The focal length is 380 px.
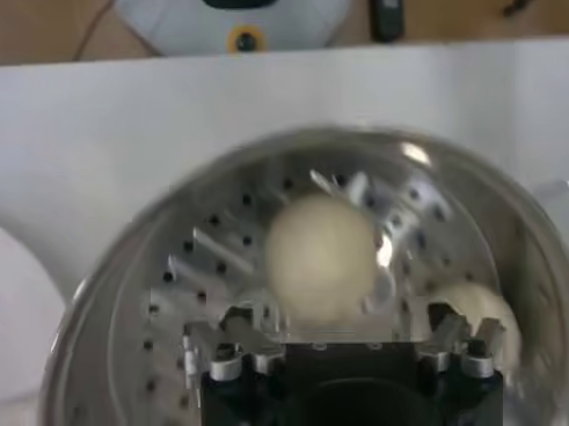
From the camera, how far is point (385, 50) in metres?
0.40

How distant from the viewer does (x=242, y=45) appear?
34.00 inches

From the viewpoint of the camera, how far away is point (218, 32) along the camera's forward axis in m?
0.85

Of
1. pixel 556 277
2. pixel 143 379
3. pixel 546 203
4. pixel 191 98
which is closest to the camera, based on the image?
pixel 556 277

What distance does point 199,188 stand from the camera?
237 mm

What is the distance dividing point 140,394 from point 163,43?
811mm

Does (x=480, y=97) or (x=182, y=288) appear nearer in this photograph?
(x=182, y=288)

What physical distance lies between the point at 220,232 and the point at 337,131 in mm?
102

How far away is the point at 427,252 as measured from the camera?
0.878ft

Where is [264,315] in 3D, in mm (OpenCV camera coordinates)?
(-13, 70, 262)

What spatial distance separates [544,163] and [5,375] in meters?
0.62

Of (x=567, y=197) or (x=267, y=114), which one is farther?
(x=567, y=197)

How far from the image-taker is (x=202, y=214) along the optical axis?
0.800 feet

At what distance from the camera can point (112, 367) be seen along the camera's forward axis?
0.800 feet

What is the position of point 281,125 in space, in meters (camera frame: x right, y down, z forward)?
(-0.003, -0.089, 0.394)

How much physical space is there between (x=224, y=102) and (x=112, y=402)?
0.27m

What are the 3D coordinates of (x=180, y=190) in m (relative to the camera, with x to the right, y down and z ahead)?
(-0.059, -0.013, 0.224)

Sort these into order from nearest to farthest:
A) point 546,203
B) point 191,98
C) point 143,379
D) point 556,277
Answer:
point 556,277 < point 143,379 < point 191,98 < point 546,203

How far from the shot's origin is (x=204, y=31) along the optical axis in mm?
852

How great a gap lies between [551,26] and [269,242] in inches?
54.58

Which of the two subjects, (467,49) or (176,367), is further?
(467,49)

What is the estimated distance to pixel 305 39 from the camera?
87.5cm
